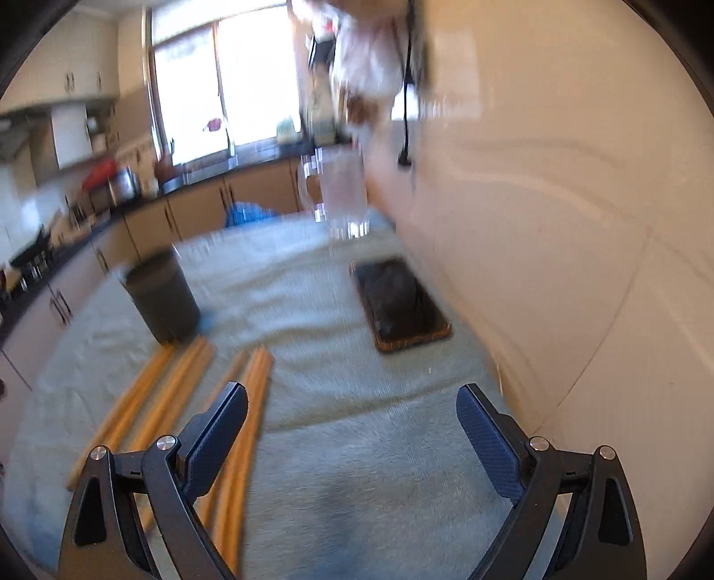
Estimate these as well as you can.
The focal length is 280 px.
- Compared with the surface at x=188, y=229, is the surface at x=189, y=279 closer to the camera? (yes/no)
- yes
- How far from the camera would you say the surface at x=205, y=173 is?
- ~1.374 meters
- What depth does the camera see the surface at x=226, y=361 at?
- ~0.262 meters
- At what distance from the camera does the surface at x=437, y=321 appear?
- ~0.271 meters
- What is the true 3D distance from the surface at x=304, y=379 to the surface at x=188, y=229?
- ~1.516 meters
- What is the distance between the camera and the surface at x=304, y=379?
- ~0.240 meters
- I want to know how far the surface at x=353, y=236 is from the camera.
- ~0.471 meters
